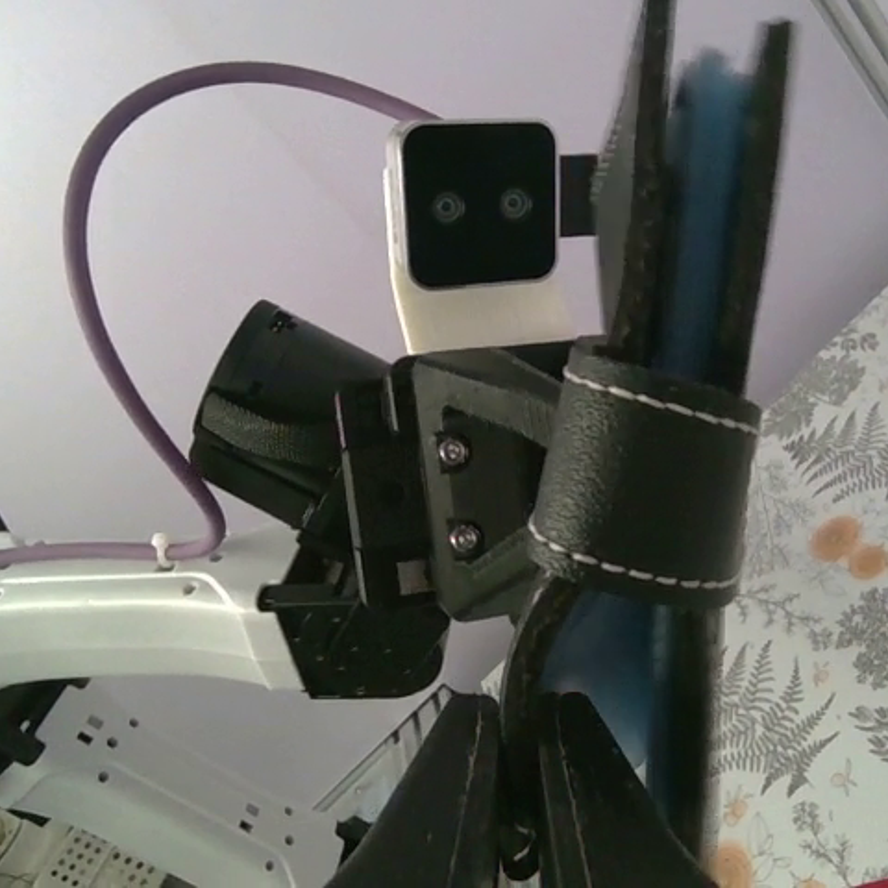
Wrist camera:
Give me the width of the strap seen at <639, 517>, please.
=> 20 mm
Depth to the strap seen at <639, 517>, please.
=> 76 mm
